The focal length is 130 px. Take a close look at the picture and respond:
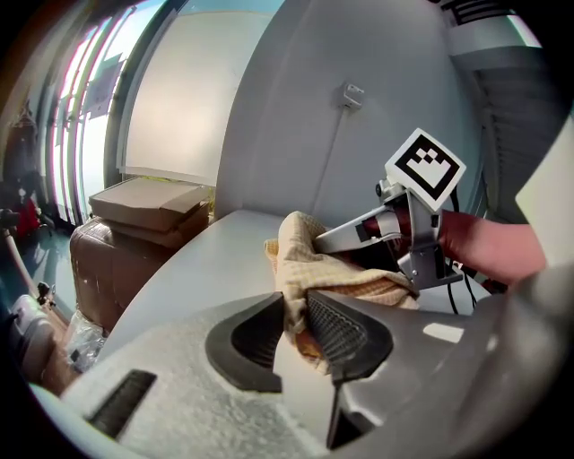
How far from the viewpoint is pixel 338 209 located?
537 millimetres

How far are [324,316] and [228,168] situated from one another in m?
0.459

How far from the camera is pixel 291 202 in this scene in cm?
49.2

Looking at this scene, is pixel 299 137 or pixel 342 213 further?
pixel 342 213

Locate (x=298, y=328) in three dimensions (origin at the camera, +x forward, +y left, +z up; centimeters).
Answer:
(9.3, -0.7, -8.1)

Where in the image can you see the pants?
[334,274]

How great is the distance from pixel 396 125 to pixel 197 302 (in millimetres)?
848

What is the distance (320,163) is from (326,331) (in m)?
0.492

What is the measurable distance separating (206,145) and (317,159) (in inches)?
23.27

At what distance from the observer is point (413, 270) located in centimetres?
11.3

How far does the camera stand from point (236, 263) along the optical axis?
208 mm

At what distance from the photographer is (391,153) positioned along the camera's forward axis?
0.472 m

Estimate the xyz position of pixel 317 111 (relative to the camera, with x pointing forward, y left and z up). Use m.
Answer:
(0.378, -0.094, 0.400)

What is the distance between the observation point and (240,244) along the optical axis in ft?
0.857

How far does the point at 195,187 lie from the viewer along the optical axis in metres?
0.348

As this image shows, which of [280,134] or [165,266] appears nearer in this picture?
[165,266]

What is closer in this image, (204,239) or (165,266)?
(165,266)

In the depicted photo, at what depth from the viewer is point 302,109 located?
1.212 ft
